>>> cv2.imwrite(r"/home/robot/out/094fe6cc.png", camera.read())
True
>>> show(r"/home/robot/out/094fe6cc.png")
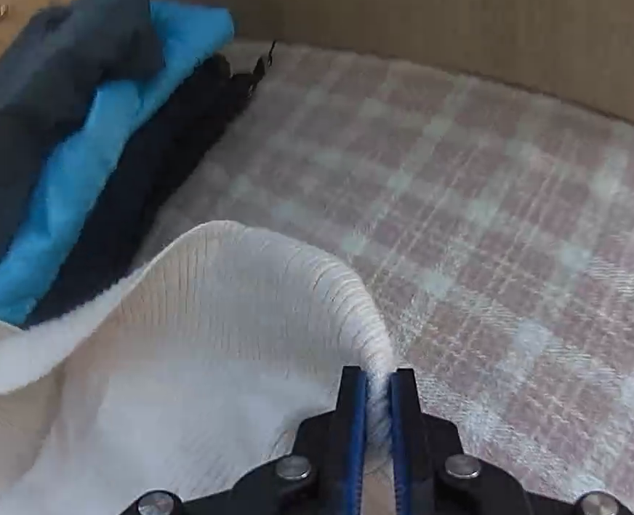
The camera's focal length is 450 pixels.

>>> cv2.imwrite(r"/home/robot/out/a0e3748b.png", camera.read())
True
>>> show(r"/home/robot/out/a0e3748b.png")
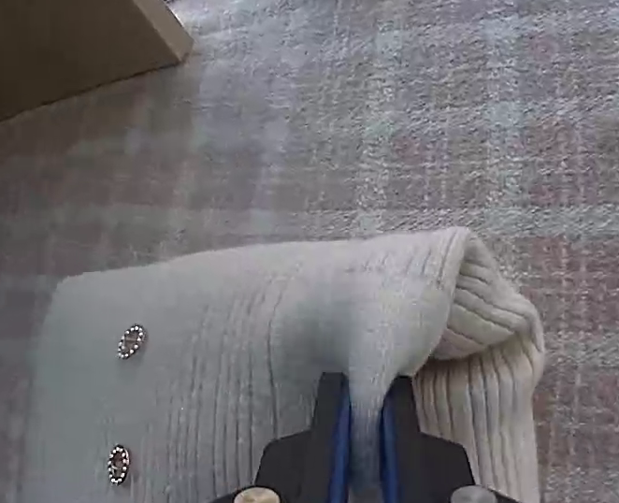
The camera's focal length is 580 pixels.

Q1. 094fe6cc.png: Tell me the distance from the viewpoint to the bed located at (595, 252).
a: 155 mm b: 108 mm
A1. a

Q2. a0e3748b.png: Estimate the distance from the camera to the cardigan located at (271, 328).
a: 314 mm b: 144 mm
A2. b

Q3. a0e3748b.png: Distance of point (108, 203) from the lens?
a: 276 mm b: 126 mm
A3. a

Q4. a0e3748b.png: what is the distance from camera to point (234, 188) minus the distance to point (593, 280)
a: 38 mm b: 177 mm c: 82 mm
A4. c

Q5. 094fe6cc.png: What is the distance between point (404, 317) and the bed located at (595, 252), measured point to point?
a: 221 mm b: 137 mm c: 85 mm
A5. c

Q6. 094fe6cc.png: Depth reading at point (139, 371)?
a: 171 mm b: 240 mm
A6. a

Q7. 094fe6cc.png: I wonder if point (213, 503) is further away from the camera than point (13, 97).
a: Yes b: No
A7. b

